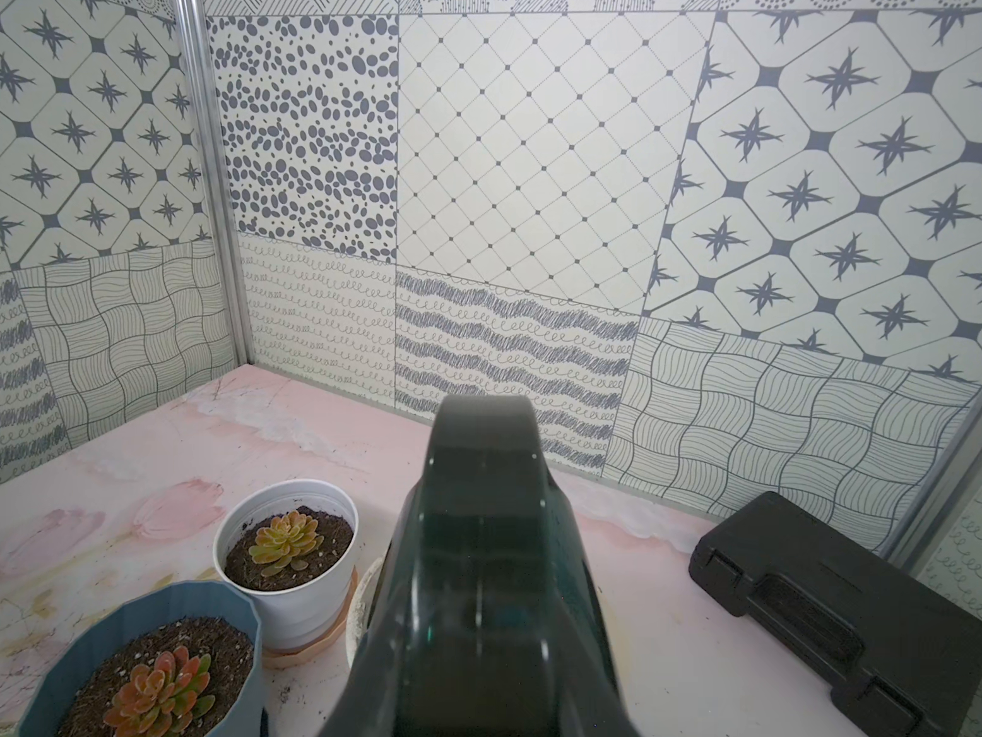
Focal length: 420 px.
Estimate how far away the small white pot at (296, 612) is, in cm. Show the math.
Real size ~ 14.5 cm
Opposite edges: (256, 492), (337, 617)
Apparent size = sqrt((337 - 256)**2 + (617 - 492)**2) = 149 px
Distance = focal length * real size / apparent size = 420 * 14.5 / 149 = 40.9 cm
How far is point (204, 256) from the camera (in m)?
0.85
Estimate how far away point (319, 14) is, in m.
0.65
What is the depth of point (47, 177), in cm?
60.2
